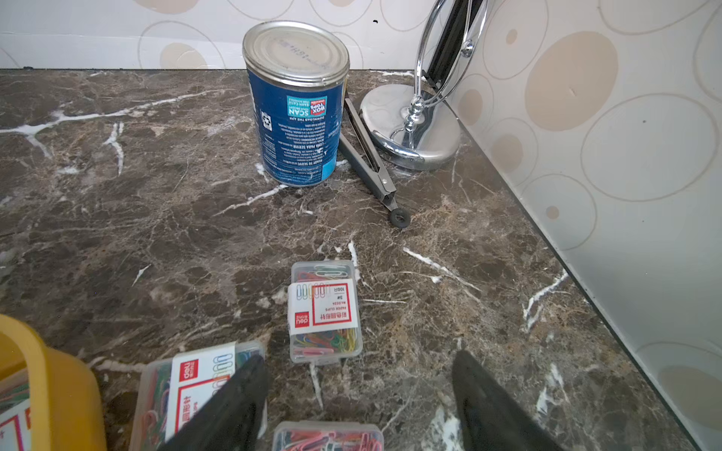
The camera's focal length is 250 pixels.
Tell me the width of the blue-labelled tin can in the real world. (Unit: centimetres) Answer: 7.6
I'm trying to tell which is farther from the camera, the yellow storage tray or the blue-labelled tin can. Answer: blue-labelled tin can
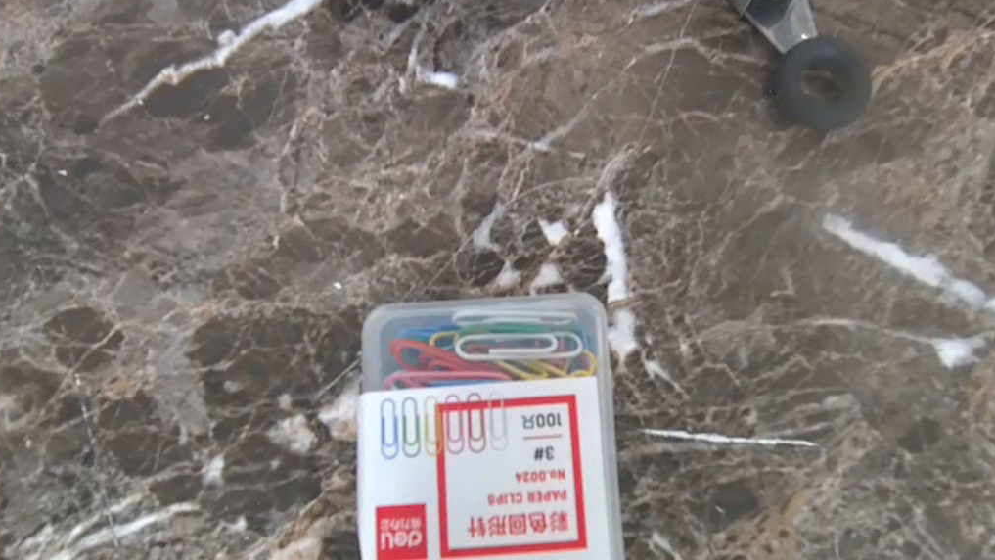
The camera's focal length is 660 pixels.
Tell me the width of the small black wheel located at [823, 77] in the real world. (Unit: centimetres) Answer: 2.4
